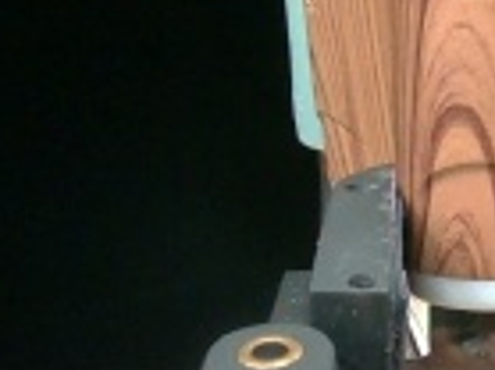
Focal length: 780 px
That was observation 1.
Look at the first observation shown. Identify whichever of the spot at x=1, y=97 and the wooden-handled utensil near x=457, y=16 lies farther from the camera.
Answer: The spot at x=1, y=97
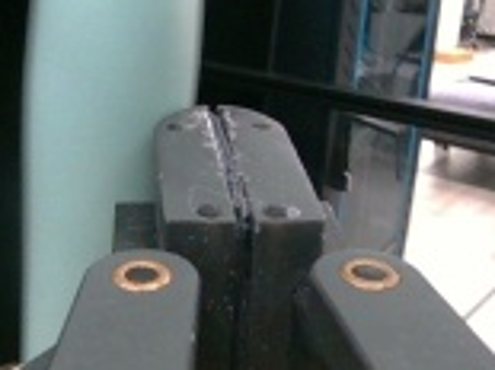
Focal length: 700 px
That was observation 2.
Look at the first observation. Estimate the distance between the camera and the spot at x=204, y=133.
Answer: 1.31 meters
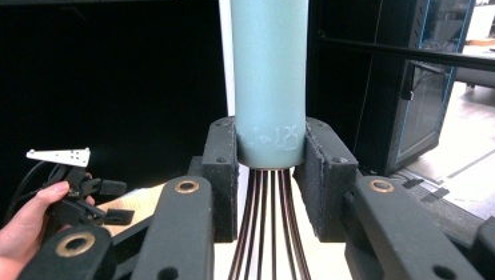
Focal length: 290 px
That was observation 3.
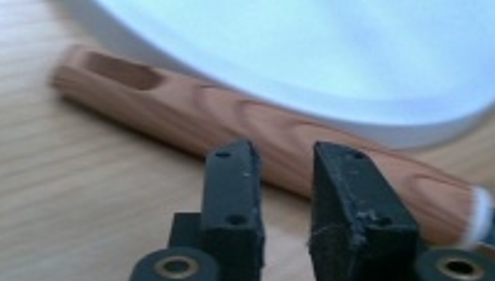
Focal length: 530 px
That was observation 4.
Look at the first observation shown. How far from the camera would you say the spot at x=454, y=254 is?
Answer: 0.09 meters
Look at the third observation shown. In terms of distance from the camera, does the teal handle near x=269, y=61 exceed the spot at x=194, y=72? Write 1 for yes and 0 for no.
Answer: 0
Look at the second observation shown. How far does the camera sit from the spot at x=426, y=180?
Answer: 3.45 meters
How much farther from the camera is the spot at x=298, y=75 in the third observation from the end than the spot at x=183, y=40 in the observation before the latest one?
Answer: 0.30 meters
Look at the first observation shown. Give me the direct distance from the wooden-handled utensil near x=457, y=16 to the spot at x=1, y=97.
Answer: 1.16 meters
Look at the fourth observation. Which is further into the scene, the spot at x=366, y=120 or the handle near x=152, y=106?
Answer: The spot at x=366, y=120
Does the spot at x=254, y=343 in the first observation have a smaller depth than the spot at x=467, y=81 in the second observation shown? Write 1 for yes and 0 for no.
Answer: 1
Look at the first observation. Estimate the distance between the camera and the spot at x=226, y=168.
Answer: 1.35 meters
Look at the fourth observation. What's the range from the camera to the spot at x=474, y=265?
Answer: 0.07 meters
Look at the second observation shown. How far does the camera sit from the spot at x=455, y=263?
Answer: 2.55 meters
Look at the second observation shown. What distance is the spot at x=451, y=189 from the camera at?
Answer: 3.34 meters
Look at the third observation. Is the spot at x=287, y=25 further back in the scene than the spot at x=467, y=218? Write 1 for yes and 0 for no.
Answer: 0
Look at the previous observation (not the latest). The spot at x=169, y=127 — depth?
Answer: 1.33 meters
